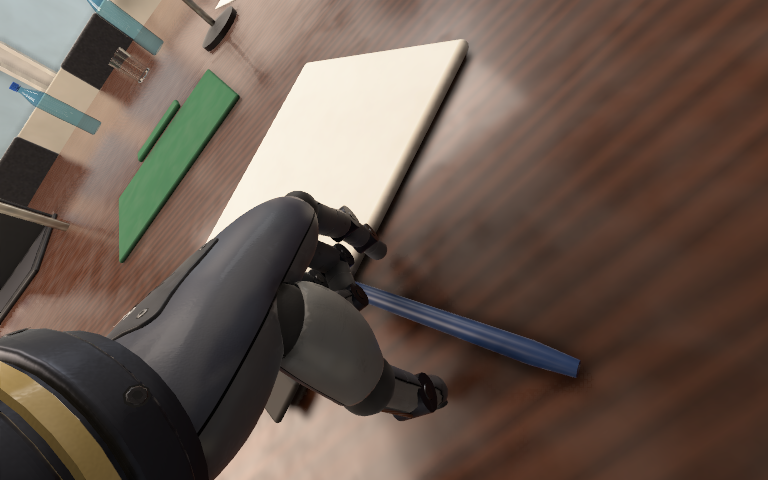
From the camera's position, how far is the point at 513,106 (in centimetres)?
22.0

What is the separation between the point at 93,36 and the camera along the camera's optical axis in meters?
2.077

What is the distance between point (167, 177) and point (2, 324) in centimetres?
104.2

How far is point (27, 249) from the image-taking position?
48.32 inches

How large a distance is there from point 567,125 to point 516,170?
3.8 cm

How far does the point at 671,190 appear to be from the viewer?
0.152 metres

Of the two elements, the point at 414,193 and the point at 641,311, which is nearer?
the point at 641,311

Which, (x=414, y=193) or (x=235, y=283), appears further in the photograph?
(x=414, y=193)

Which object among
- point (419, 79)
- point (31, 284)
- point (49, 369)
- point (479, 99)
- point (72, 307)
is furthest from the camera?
point (31, 284)

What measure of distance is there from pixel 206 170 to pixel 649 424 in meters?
0.568

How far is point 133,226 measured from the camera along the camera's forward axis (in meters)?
0.591

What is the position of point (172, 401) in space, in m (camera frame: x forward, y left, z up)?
(0.061, 0.040, -0.031)

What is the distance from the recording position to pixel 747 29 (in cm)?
15.8

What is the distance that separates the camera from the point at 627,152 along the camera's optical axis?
169 millimetres

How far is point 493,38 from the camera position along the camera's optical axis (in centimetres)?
25.4

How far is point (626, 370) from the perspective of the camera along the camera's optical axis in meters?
0.138

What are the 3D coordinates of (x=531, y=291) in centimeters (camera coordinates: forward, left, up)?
(17.1, -7.8, -2.7)

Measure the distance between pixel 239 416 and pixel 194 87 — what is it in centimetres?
87.0

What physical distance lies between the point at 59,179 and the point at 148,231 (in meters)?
1.650

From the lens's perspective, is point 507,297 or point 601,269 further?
point 507,297

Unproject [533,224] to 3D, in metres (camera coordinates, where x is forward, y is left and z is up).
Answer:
(0.183, -0.085, 0.009)

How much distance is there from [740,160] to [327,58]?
40.0 cm

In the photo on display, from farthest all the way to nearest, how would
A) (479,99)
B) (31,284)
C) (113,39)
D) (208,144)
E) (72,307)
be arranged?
(113,39) → (31,284) → (72,307) → (208,144) → (479,99)
